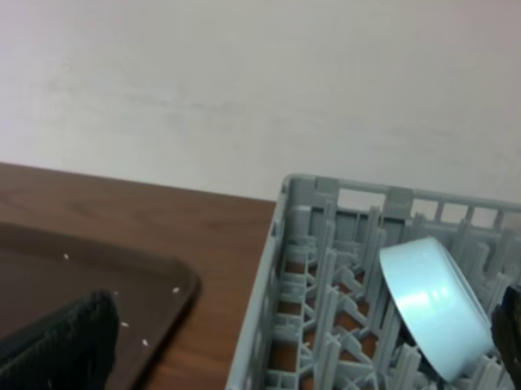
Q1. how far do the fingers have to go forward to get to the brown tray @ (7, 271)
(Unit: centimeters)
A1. 25.2 cm

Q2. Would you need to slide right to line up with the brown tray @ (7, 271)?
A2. nope

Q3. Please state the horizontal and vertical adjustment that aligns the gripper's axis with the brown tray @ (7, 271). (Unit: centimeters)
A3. left 30.8 cm / down 18.4 cm

